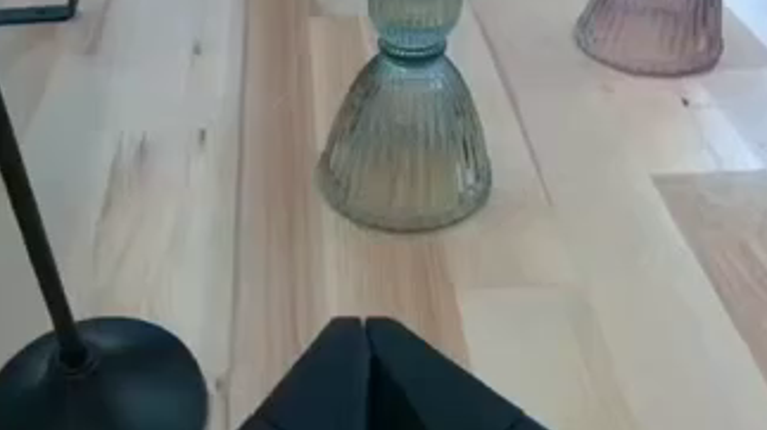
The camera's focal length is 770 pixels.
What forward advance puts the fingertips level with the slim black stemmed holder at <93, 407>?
9.7 centimeters in the pointing direction.
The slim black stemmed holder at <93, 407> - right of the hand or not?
Nope.
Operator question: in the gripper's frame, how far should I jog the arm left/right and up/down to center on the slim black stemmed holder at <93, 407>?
Go 7.0 centimeters left and 7.2 centimeters down.
